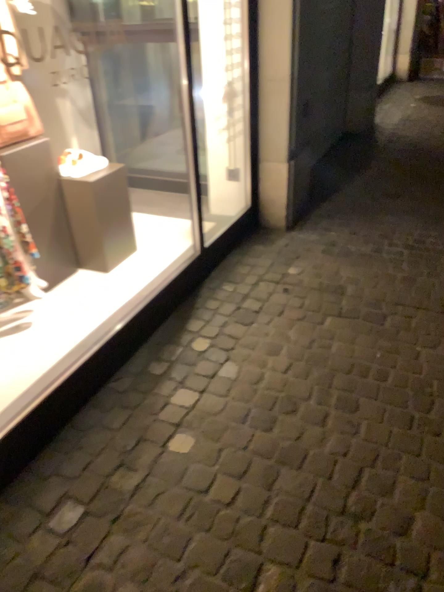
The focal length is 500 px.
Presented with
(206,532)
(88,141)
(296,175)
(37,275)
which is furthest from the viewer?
(88,141)

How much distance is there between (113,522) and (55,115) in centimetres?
284

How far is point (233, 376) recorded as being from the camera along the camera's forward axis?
197 centimetres

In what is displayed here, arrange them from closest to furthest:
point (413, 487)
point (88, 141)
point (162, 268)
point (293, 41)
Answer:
point (413, 487)
point (162, 268)
point (293, 41)
point (88, 141)

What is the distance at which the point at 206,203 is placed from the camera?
9.36 feet

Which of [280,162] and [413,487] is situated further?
[280,162]

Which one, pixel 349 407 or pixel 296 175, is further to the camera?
pixel 296 175

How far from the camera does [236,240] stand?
3020 millimetres

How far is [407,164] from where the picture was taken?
4199 millimetres

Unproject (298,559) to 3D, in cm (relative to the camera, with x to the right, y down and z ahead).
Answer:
(21, 73, 133)

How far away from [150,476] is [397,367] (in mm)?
1065

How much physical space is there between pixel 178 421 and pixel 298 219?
1.90 metres

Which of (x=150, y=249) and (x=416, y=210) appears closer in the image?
(x=150, y=249)

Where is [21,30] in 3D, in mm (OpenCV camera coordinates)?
(-1296, -1680, 3207)

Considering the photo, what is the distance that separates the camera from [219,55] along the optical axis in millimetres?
2734

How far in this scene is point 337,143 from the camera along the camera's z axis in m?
4.89

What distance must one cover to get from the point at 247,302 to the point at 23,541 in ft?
4.58

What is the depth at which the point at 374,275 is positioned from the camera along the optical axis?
8.67ft

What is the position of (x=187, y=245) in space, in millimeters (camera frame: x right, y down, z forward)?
(-173, -228, 2539)

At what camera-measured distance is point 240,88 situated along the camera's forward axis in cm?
282

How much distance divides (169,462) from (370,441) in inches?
26.7

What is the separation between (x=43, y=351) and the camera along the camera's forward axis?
6.66 ft

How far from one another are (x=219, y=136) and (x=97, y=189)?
36.0 inches
